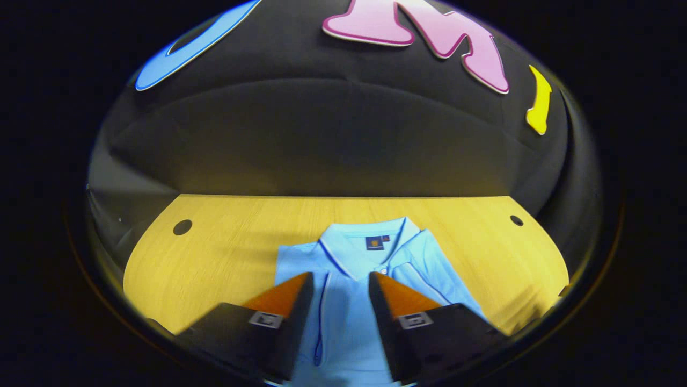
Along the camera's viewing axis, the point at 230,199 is 326 mm out.
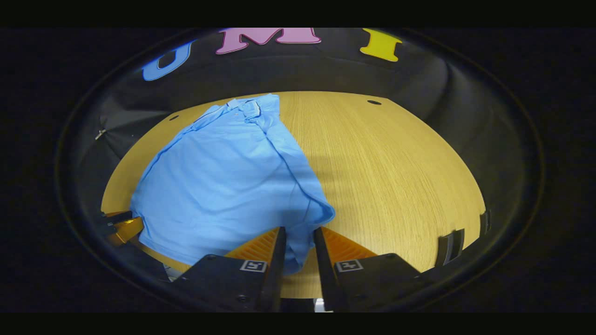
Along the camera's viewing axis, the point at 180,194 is 174 mm out.
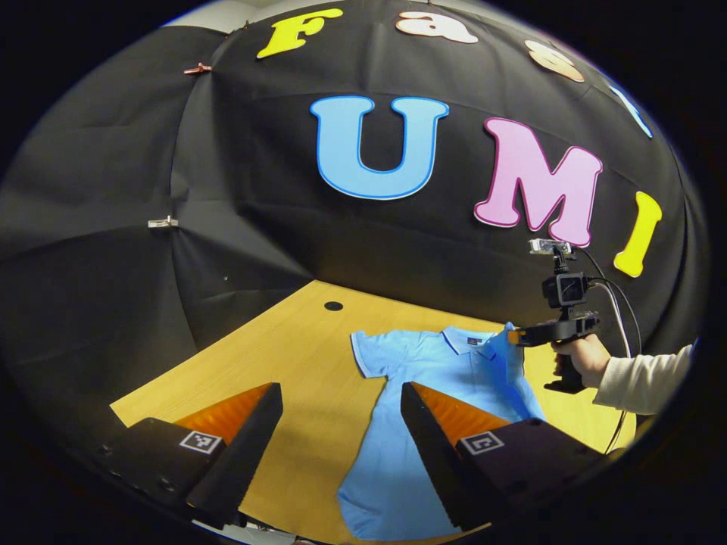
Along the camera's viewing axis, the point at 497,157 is 430 mm out.
